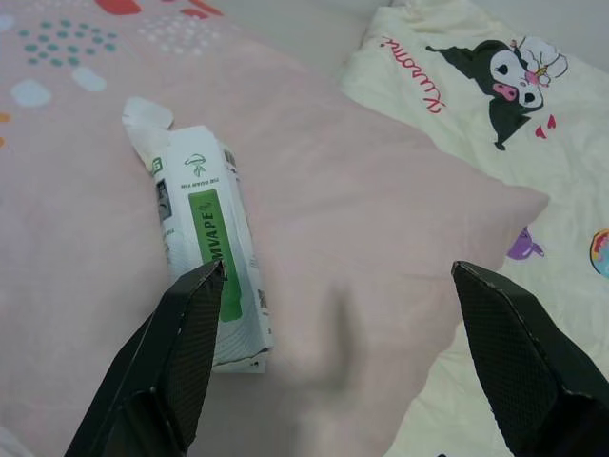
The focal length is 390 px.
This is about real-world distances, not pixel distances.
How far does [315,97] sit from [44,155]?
19.4 centimetres

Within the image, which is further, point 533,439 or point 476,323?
point 476,323

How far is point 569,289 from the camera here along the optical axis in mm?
455

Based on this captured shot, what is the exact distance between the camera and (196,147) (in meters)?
0.228

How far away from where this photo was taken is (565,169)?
0.552m

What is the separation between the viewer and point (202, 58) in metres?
0.299

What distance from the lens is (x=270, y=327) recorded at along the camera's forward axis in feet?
0.627

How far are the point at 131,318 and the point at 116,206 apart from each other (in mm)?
67

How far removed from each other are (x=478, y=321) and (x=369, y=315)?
136 mm

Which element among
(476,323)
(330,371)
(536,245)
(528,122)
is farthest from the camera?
(528,122)

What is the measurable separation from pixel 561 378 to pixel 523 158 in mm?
563

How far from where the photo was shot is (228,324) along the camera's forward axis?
186mm

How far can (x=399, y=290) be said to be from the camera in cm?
24.2

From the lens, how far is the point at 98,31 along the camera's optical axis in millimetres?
288

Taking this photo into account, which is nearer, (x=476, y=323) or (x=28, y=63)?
(x=476, y=323)

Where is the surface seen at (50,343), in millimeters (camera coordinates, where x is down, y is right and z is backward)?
(59, -130, -198)

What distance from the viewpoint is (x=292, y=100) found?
0.300 m

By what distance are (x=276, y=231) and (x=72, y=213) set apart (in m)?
0.116

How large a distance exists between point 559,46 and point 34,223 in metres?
0.813

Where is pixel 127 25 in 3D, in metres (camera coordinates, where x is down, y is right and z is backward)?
(-0.158, -0.138, -0.301)

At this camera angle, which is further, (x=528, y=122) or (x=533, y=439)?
(x=528, y=122)

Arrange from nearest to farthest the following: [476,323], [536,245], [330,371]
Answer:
[476,323] < [330,371] < [536,245]

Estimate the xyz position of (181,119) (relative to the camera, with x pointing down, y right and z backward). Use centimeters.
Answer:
(-7.3, -8.4, -26.1)
